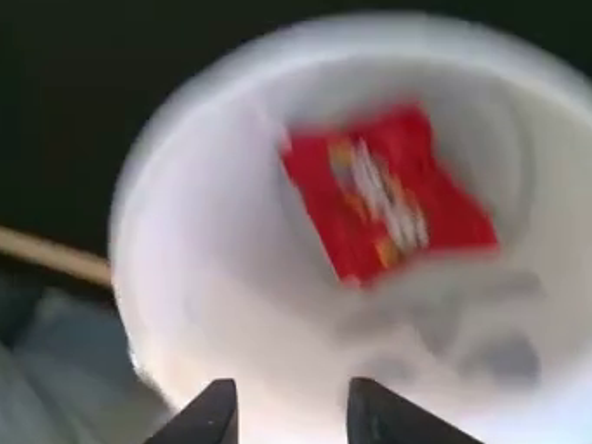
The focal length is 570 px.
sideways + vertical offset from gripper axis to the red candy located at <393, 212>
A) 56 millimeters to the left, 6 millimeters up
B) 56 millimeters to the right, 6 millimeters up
B
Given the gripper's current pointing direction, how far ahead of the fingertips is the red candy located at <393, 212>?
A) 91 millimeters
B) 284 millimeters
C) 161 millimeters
C
